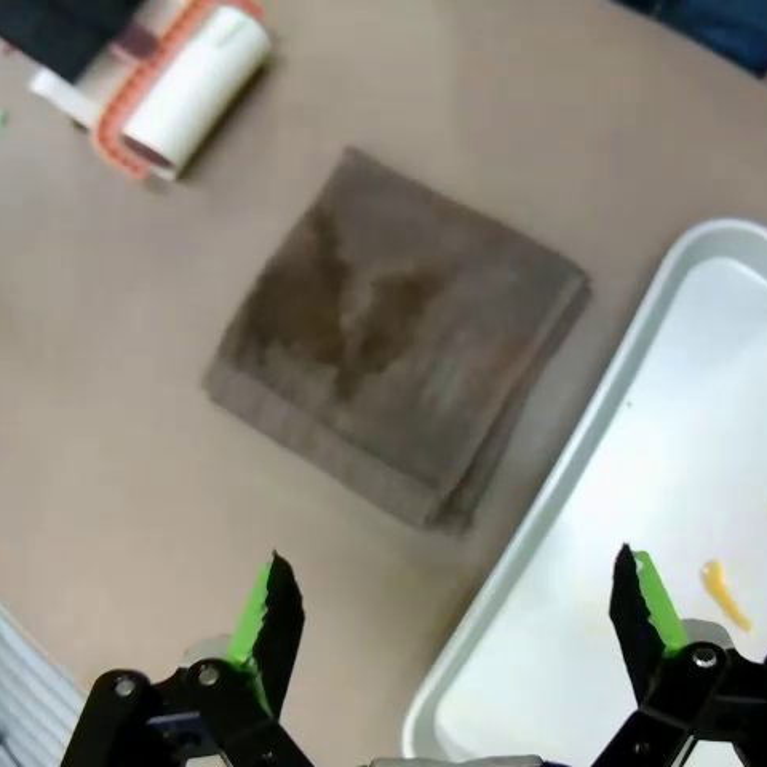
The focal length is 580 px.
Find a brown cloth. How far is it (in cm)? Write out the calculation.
Pixel: (390, 329)
Edges: (327, 472), (463, 204)
Size in pixels = sqrt((463 - 327)**2 + (472 - 204)**2) = 301 px
Physical size ~ 17.0 cm
Depth = focal length * physical size / size in pixels = 580 * 17.0 / 301 = 32.8 cm
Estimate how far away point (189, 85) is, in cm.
31.0
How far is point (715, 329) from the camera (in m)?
0.278
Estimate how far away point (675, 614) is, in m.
0.102
